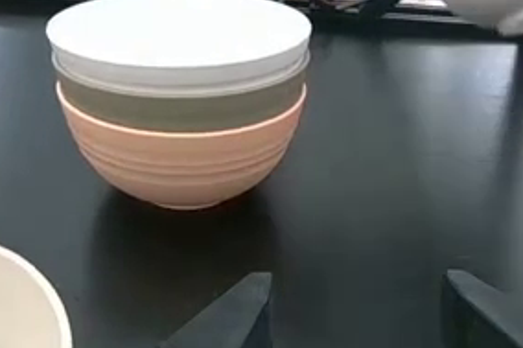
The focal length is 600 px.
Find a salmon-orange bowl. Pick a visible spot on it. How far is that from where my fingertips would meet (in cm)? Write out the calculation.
Where the fingertips would meet: pixel (360, 303), depth ≈ 11.0 cm
Salmon-orange bowl: pixel (183, 172), depth ≈ 32.2 cm
Forward = object depth - fingertip depth = 32.2 - 11.0 = 21.2 cm
Right of the fingertips ≈ -7.6 cm
Down from the fingertips ≈ -3.4 cm
Straight-line distance = √(forward² + right² + down²) = √(21.2² + (-7.6)² + (-3.4)²) = 22.8 cm
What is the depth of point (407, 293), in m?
0.341
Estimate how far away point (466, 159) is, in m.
0.482
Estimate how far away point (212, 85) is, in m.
0.299
